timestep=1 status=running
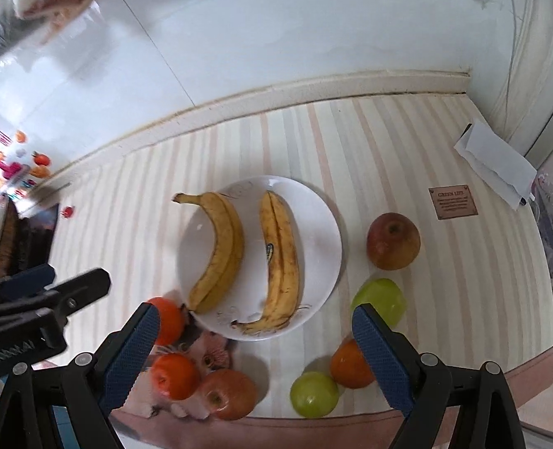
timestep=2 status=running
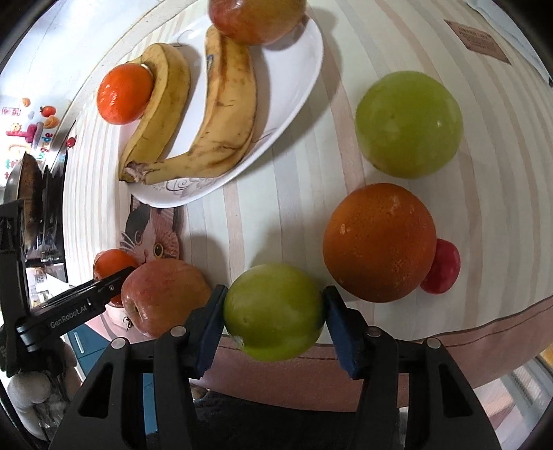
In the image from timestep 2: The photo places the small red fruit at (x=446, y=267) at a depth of 8.6 cm.
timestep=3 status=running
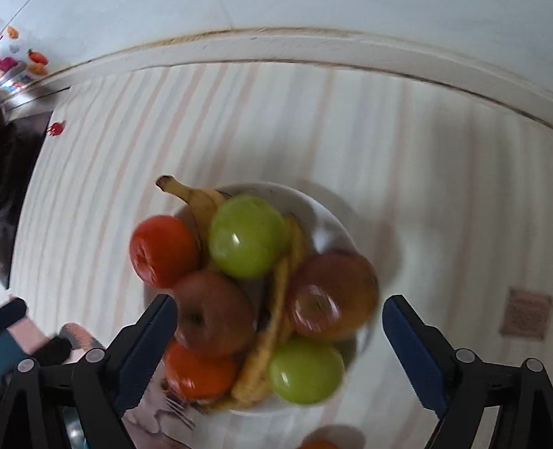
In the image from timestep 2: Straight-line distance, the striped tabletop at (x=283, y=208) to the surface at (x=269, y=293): 6.4 cm.
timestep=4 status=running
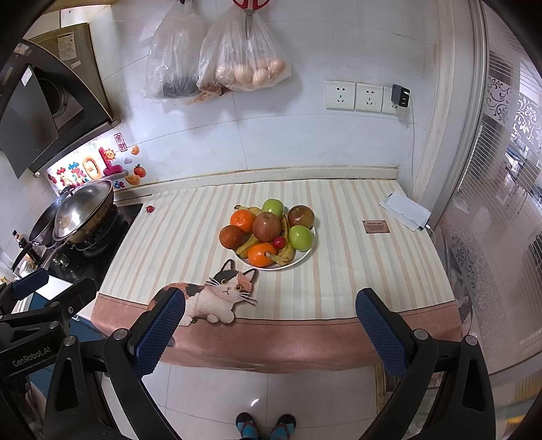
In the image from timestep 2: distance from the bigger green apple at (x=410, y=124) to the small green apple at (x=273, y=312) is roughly 10.5 cm
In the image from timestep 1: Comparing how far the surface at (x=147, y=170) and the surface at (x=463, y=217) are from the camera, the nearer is the surface at (x=463, y=217).
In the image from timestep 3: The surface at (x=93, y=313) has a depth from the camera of 30.3 cm.
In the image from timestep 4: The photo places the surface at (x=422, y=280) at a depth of 40.3 cm.
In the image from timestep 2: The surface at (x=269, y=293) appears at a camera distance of 9.5 cm.
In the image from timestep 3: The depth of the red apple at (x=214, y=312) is 16.7 cm.
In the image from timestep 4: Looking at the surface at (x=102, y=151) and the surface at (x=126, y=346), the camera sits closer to the surface at (x=126, y=346).
